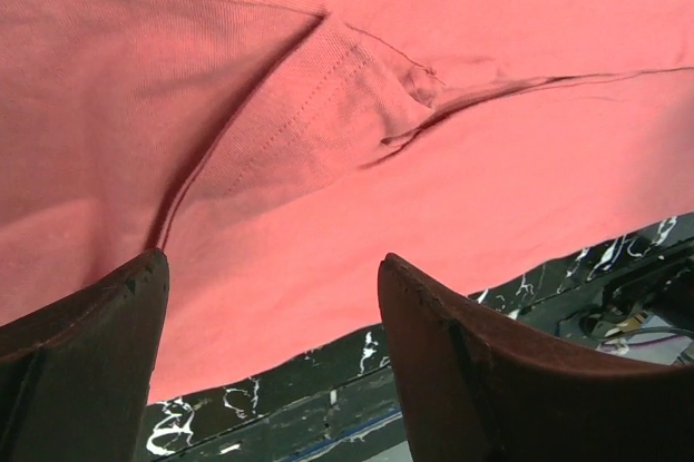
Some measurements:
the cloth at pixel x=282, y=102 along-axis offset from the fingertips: 2.2 inches.
